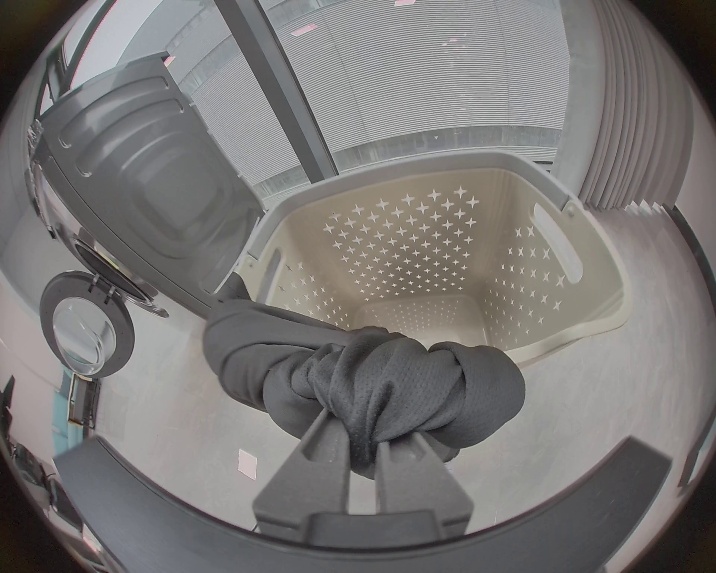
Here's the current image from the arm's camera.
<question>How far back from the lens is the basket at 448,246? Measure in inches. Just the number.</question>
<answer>13.2</answer>
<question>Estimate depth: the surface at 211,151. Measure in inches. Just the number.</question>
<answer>14.3</answer>
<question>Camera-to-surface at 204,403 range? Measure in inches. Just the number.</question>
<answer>20.2</answer>
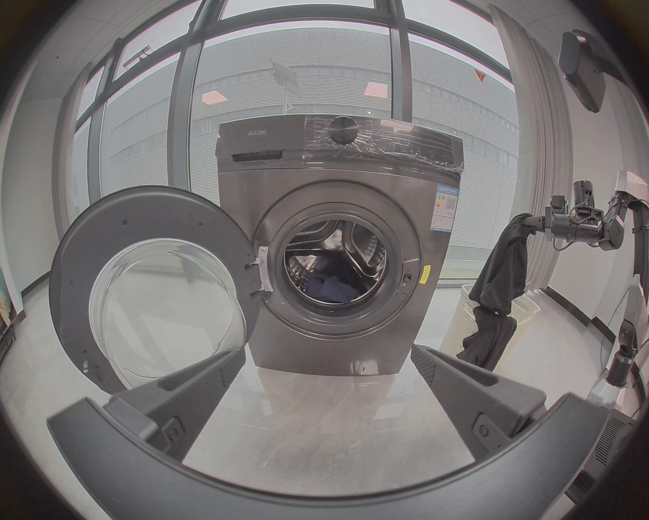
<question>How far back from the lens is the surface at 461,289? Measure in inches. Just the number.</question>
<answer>23.7</answer>
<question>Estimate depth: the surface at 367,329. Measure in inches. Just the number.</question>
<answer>20.1</answer>
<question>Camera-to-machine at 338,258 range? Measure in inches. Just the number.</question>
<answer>28.3</answer>
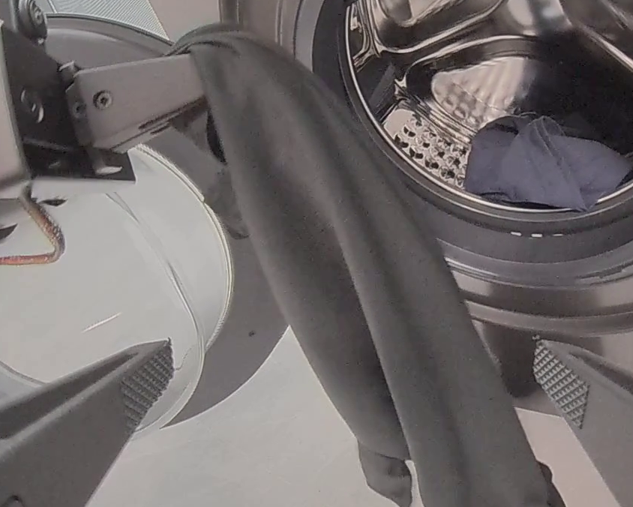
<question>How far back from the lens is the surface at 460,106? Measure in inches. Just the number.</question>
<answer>21.5</answer>
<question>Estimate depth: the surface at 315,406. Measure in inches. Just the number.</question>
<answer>26.9</answer>
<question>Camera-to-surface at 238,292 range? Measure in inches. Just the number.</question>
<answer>15.7</answer>
